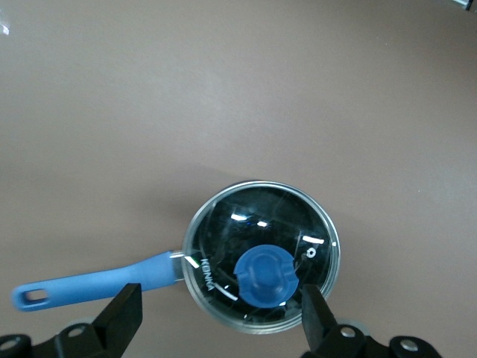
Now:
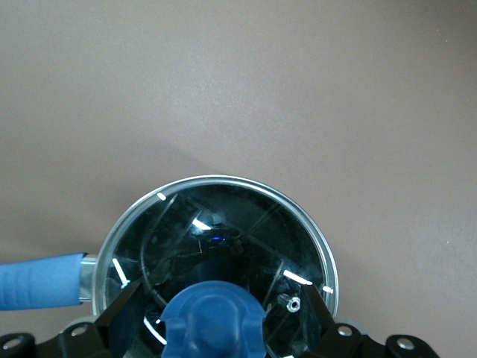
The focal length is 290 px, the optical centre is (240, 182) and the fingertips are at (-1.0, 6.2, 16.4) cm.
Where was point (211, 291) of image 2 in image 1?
[259, 251]
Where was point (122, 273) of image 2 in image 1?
[192, 261]
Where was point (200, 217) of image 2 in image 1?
[239, 210]
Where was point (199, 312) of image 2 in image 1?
[255, 265]
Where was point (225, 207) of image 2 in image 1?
[254, 202]
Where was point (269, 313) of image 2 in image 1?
[298, 268]
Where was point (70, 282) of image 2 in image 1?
[168, 270]
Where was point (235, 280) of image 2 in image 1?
[271, 243]
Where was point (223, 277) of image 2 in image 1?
[263, 243]
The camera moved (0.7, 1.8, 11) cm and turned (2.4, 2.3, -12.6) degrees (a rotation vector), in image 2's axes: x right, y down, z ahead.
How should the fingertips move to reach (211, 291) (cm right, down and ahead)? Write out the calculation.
Same point in image 1: (259, 251)
Lens distortion: small
Corrected for the turn = (259, 251) rotated by (-2.4, -2.3, 12.6) degrees = (231, 265)
Parallax in y = 265 - 291 = -26 px
Pixels from centre = 265 - 182 = 83 px
Depth = (focal length · move down - pixels from centre · move ahead) / parallax = (290 · 1.8 - 83 · 11) / (-26) = (522 - 913) / (-26) = -391 / (-26) = 15.0 cm
Right of the camera = (x - centre x) · depth / focal length = (211 - 240) · 15.0 / 290 = -1.5 cm
Down from the camera = (y - centre y) · depth / focal length = (291 - 182) · 15.0 / 290 = 5.6 cm
Offset = (right, down, depth) - fingertips = (-1.5, 5.6, 15.0) - (-1.0, 6.2, 16.4) = (-0.5, -0.6, -1.4) cm
Between the fingers? yes
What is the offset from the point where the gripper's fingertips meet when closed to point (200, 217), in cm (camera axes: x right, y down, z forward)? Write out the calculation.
Same point in image 1: (239, 210)
Lens distortion: small
Corrected for the turn = (239, 210) rotated by (-2.4, -2.3, 12.6) degrees = (220, 220)
Parallax in x = 220 - 200 = 20 px
Pixels from centre = 220 - 240 = -20 px
Depth = (focal length · move right - pixels from centre · move ahead) / parallax = (290 · 0.7 - (-20) · 11) / 20 = (203 - (-220)) / 20 = 423 / 20 = 21.1 cm
Right of the camera = (x - centre x) · depth / focal length = (200 - 240) · 21.1 / 290 = -2.9 cm
Down from the camera = (y - centre y) · depth / focal length = (217 - 182) · 21.1 / 290 = 2.5 cm
Offset = (right, down, depth) - fingertips = (-2.9, 2.5, 21.1) - (-1.0, 6.2, 16.4) = (-1.9, -3.7, 4.7) cm
Between the fingers? no
